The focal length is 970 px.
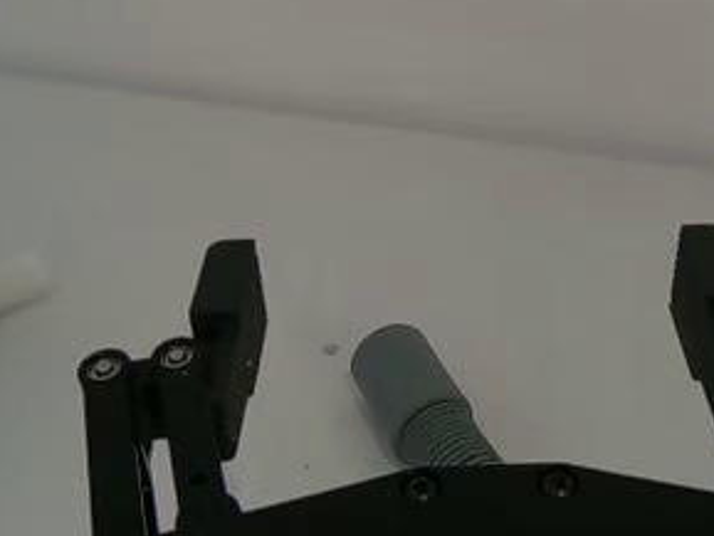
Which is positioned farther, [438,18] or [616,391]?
[438,18]

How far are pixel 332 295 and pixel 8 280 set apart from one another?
0.388 feet

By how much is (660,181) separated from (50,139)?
0.932 feet

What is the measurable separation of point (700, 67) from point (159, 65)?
0.267 m

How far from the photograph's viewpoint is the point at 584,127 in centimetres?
45.1

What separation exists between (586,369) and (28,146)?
27.3 centimetres

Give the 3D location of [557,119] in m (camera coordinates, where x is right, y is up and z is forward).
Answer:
(0.095, 0.070, 0.453)

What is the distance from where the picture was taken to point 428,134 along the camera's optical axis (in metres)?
0.467

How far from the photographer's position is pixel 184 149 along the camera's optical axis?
0.454 m

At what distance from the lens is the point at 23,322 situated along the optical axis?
0.369m

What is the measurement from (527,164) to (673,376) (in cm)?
13.7

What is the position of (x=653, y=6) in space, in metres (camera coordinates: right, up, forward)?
(0.129, 0.114, 0.405)

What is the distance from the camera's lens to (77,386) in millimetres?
346

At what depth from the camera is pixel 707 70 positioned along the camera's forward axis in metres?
0.416

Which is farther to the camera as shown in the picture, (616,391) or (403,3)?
(403,3)

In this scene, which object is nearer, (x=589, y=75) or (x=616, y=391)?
(x=616, y=391)

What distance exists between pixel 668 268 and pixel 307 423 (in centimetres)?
16.0

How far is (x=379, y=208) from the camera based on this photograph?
1.380ft

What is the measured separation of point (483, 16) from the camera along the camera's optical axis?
1.412 ft

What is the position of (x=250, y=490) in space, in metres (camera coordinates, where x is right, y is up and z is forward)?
(-0.032, -0.068, 0.314)

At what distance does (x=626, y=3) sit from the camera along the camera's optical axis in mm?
408
